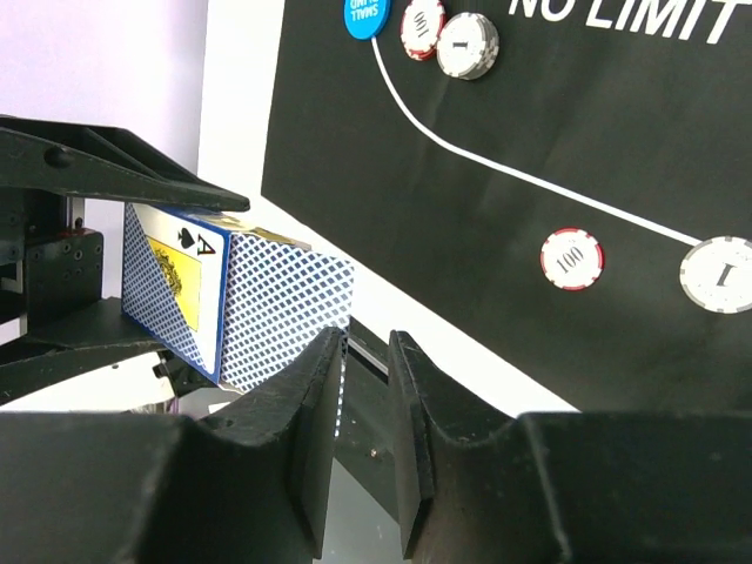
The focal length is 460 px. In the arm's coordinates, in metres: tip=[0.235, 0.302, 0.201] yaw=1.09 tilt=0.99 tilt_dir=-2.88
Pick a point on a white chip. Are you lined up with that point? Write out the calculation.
White chip: at (717, 269)
Where the gripper would land if it went straight down: (598, 266)
Gap right in the picture: about 0.061 m
Gap up in the picture: about 0.007 m
Picture right, in the arm's axes = (cos(yaw), sin(yaw)) = (cos(1.09), sin(1.09)) = (0.462, 0.887)
Picture up, in the arm's axes = (-sin(yaw), cos(yaw)) = (-0.887, 0.462)
Move = gap right * picture right + gap up * picture up = 0.061 * (0.462, 0.887) + 0.007 * (-0.887, 0.462) = (0.022, 0.057) m
New position = tip + move = (0.235, 0.302) + (0.022, 0.057) = (0.257, 0.359) m
Length of the move = sqrt(0.022^2 + 0.057^2) = 0.061 m
Lined up (within 0.02 m)? 0.061 >= 0.02, so no
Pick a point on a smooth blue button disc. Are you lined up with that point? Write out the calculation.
Smooth blue button disc: at (367, 17)
Where the gripper would land if it went straight down: (598, 266)
Gap right in the picture: about -0.200 m
Gap up in the picture: about 0.186 m
Picture right, in the arm's axes = (cos(yaw), sin(yaw)) = (cos(1.09), sin(1.09)) = (0.462, 0.887)
Picture up, in the arm's axes = (-sin(yaw), cos(yaw)) = (-0.887, 0.462)
Move = gap right * picture right + gap up * picture up = -0.200 * (0.462, 0.887) + 0.186 * (-0.887, 0.462) = (-0.257, -0.091) m
New position = tip + move = (0.235, 0.302) + (-0.257, -0.091) = (-0.022, 0.211) m
Length of the move = sqrt((-0.257)^2 + (-0.091)^2) = 0.273 m
Lined up (within 0.02 m)? 0.273 >= 0.02, so no
